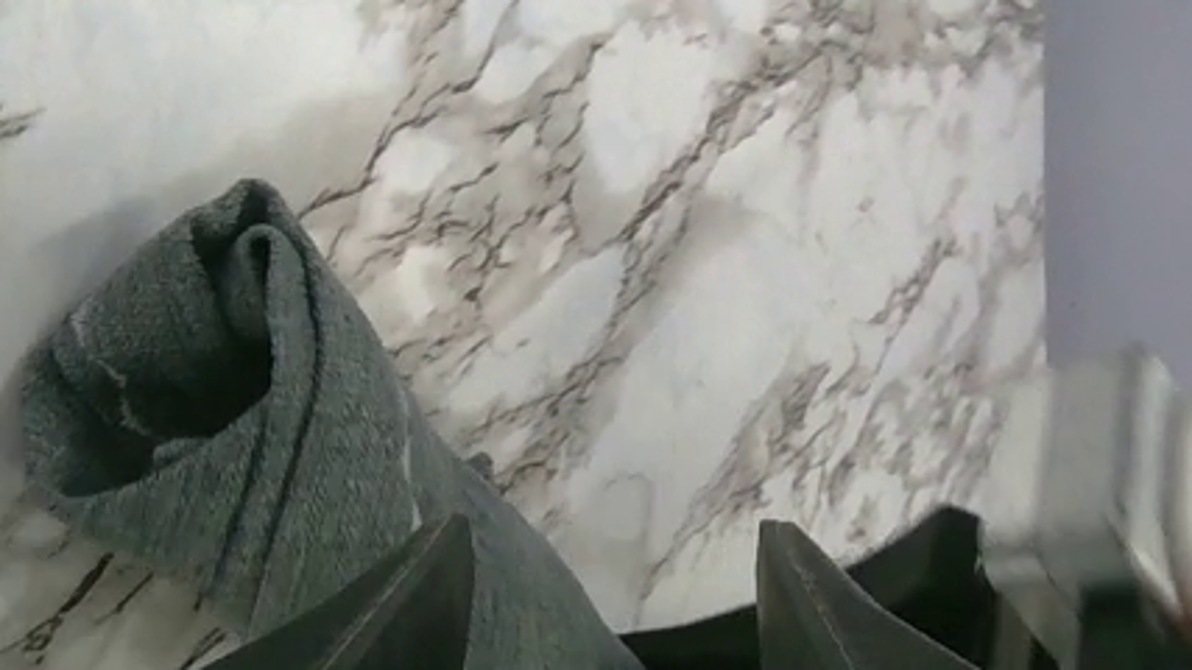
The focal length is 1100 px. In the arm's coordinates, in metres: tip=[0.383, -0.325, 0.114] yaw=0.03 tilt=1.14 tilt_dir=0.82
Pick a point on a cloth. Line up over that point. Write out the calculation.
Cloth: pixel (224, 425)
Spot straight below the gripper: (349, 490)
Gap right in the picture: about -0.005 m
Gap up in the picture: about 0.008 m
Picture right, in the arm's axes = (cos(yaw), sin(yaw)) = (cos(0.03), sin(0.03)) = (1.000, 0.030)
Picture up, in the arm's axes = (-sin(yaw), cos(yaw)) = (-0.030, 1.000)
Move = gap right * picture right + gap up * picture up = -0.005 * (1.000, 0.030) + 0.008 * (-0.030, 1.000) = (-0.005, 0.008) m
Target = tip + move = (0.383, -0.325) + (-0.005, 0.008) = (0.378, -0.317) m
Distance to move = sqrt((-0.005)^2 + 0.008^2) = 0.009 m
Already lined up (within 0.02 m)? 0.009 < 0.02, so yes
